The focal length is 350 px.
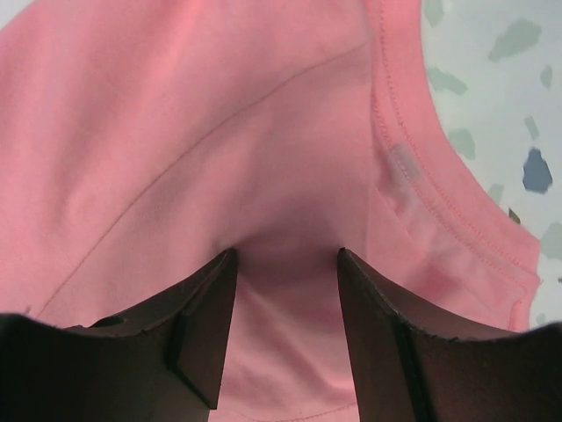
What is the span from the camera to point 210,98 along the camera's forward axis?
0.419ft

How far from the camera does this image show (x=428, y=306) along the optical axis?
0.087 m

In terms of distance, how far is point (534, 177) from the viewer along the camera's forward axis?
0.150 metres

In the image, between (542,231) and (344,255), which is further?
(542,231)

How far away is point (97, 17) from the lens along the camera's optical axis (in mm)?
116

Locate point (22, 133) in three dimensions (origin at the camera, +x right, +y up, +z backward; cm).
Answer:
(-9.9, 3.1, -12.7)

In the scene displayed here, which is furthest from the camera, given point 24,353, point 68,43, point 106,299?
point 106,299

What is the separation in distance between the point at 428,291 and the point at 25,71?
185mm

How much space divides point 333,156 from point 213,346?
8.2 centimetres

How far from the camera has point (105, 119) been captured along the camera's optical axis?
5.07 inches

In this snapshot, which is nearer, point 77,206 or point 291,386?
point 77,206

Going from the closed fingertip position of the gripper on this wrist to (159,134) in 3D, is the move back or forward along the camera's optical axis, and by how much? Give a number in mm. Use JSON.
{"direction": "back", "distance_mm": 19}

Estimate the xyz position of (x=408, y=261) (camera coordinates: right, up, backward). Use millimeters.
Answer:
(55, -20, -156)

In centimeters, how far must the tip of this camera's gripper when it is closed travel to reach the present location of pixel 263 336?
3.9

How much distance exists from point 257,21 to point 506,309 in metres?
0.173

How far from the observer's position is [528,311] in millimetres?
173

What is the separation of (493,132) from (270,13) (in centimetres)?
10.1

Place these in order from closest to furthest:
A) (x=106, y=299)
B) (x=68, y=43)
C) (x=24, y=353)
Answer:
1. (x=24, y=353)
2. (x=68, y=43)
3. (x=106, y=299)

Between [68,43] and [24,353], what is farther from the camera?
[68,43]

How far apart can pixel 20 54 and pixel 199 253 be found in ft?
0.312

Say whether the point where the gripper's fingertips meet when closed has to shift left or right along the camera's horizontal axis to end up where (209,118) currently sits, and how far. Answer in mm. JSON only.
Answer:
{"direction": "left", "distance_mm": 28}

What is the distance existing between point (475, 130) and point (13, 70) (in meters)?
0.176

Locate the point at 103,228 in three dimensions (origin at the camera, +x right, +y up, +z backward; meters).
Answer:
(-0.075, -0.005, -0.139)

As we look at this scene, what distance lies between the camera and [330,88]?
13.1 cm

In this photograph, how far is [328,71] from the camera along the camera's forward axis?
0.421 feet

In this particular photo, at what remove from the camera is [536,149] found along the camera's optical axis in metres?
0.146

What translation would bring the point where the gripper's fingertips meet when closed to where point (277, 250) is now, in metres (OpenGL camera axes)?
(-0.003, 0.004, 0.002)
